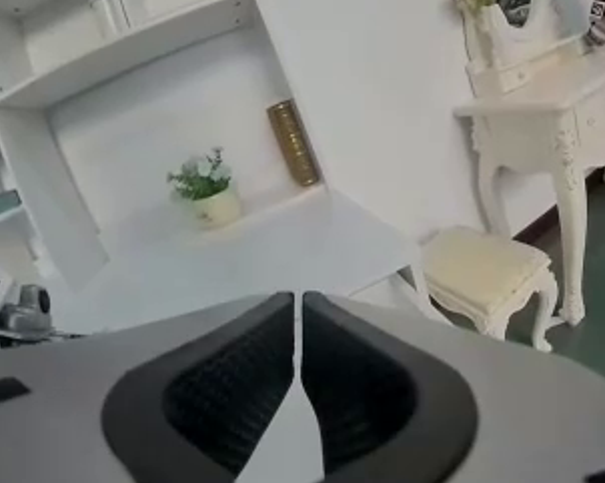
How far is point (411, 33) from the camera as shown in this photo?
81.2 centimetres

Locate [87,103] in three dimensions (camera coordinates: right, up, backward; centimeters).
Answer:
(-64.0, 36.5, -70.8)

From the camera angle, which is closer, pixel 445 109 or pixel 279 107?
pixel 279 107

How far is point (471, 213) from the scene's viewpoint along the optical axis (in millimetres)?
1120

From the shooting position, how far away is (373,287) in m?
0.437

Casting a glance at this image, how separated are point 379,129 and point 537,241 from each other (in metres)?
1.014

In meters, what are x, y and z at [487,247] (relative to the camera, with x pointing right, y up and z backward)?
(0.534, -0.041, -0.822)

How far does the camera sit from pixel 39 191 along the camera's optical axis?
621mm

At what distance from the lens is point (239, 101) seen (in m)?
0.798

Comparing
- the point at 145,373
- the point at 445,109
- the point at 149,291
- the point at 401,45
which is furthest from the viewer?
the point at 445,109

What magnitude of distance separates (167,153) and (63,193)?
32.4 cm

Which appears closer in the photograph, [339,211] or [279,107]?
[339,211]

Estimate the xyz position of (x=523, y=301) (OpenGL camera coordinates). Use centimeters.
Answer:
(55.2, -18.1, -69.6)

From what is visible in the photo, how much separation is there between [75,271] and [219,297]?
0.493m

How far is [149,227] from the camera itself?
34.16 inches

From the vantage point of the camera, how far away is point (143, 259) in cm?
76.9

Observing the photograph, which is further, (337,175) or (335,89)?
(337,175)

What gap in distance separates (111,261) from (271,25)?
80.0 centimetres

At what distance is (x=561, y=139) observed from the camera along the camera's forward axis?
0.625 m

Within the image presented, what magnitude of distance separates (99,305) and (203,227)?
0.970ft

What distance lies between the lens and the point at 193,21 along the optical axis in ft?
1.813

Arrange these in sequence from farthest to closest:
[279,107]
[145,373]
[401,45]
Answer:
[401,45] → [279,107] → [145,373]

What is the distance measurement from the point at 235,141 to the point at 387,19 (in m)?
0.639
